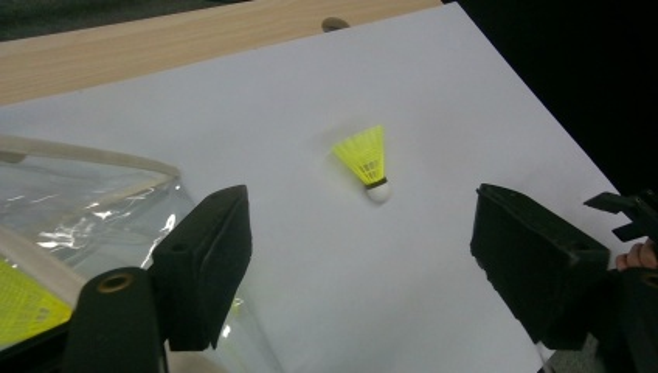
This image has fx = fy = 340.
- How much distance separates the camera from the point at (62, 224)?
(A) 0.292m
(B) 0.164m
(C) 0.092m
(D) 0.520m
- A
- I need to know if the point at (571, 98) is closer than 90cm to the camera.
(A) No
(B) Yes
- B
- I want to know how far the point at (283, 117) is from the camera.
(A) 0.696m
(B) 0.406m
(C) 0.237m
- B
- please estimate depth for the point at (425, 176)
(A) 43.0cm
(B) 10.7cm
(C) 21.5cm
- A
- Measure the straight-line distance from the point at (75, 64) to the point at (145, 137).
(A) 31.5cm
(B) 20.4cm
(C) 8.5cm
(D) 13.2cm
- D
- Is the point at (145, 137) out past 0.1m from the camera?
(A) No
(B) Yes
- B
